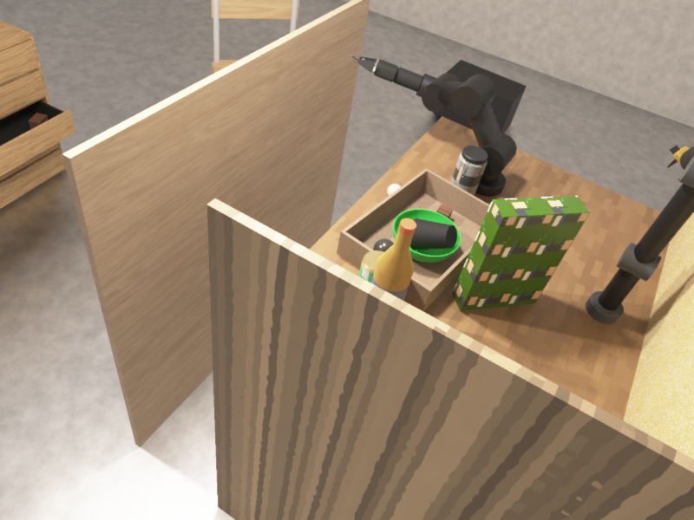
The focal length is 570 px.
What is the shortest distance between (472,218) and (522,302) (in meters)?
0.30

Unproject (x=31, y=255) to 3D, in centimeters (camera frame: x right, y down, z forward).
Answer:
(-134.1, -2.0, 242.6)

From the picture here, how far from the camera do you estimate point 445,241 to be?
53.59 inches

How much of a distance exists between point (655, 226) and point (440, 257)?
18.18 inches

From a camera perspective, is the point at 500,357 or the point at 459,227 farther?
the point at 459,227

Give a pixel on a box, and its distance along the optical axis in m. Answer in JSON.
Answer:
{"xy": [518, 250], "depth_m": 1.221}

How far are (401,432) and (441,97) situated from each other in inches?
40.74

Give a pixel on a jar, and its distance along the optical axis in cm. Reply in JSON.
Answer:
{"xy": [469, 168], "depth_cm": 154.1}

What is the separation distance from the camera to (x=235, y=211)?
3.013 feet

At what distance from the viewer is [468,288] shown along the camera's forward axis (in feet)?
4.24

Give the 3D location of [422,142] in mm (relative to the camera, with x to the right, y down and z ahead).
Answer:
(239, -374, 1813)

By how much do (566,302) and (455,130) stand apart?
2.433 ft

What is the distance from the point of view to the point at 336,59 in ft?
6.03

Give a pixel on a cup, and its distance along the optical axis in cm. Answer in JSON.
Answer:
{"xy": [433, 235], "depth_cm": 137.5}

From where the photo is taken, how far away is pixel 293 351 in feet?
3.42

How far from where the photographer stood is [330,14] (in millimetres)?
1694

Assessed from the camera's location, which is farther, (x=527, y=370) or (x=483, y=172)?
(x=483, y=172)

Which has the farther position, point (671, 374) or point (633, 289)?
point (633, 289)

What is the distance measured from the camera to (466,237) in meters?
1.52

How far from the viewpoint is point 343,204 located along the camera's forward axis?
296.3 cm
